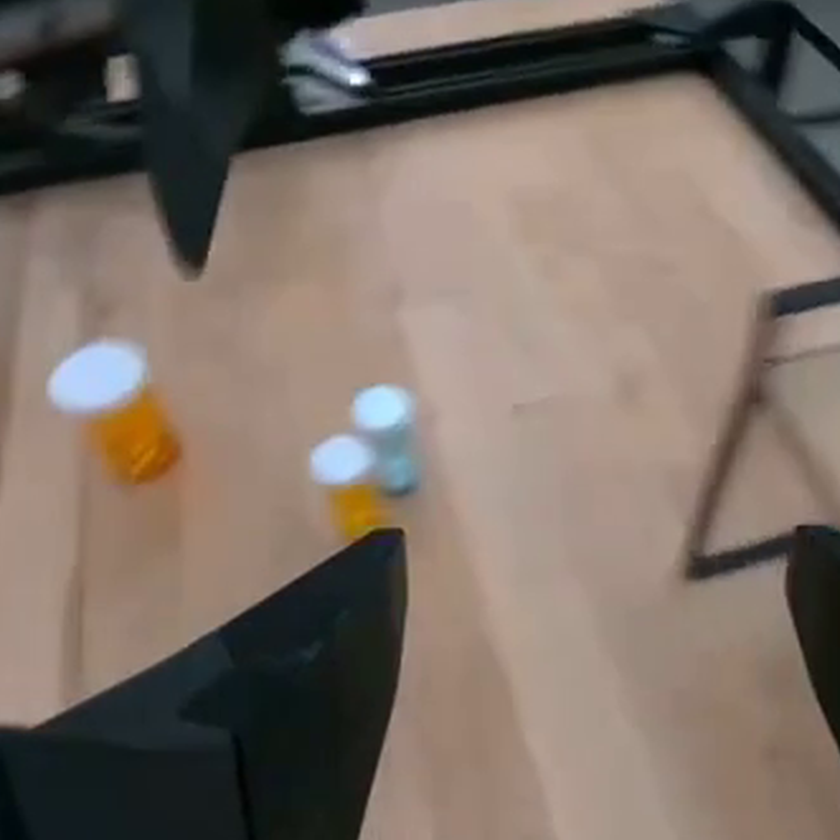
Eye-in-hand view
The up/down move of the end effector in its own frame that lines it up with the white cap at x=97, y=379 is 7 centimetres down.
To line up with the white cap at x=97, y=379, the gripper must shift left.
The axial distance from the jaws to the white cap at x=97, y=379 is 29 centimetres.
